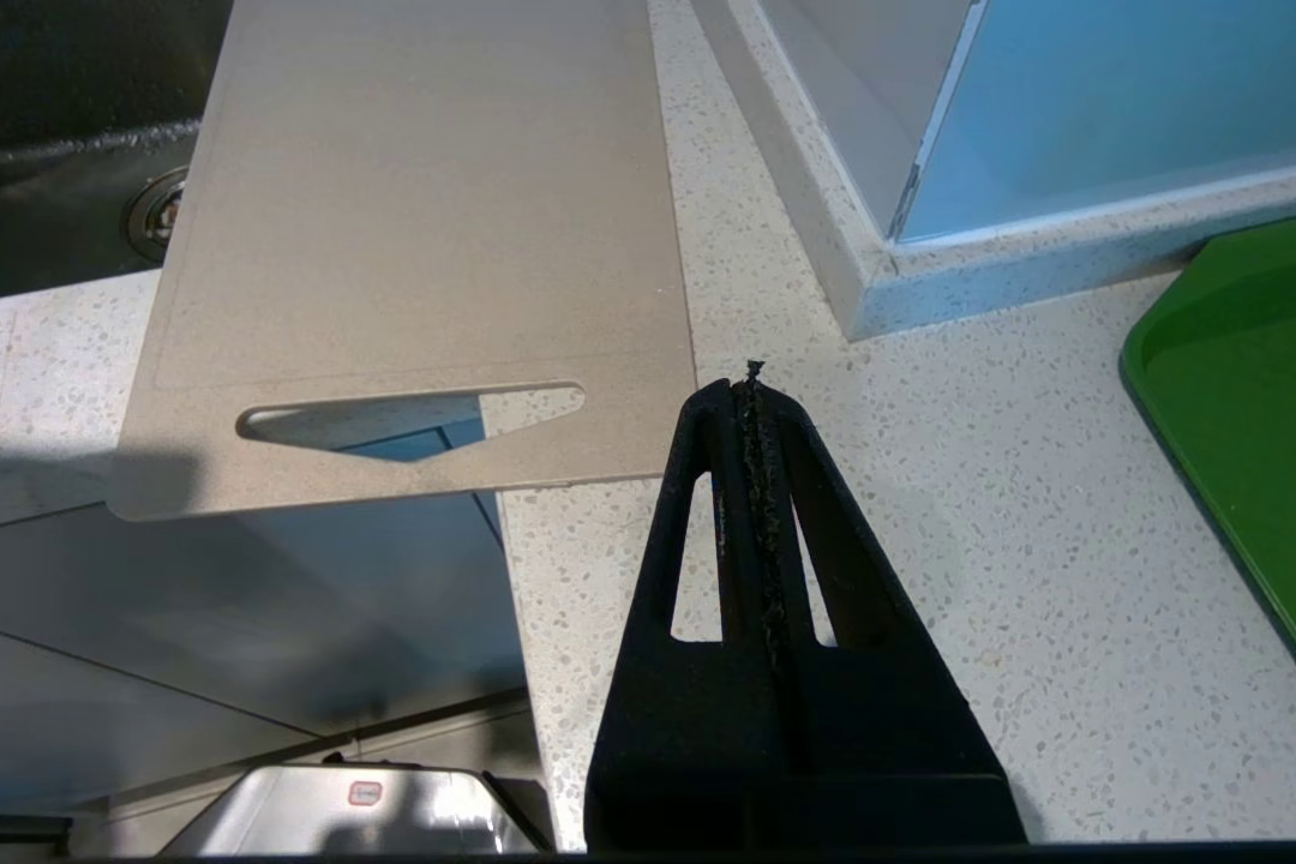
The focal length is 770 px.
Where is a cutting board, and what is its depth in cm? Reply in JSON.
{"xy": [421, 250], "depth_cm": 37.5}
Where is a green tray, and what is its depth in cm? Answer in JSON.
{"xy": [1281, 346], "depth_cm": 35.6}
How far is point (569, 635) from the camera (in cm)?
29.1
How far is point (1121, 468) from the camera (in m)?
0.326
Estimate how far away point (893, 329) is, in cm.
35.4
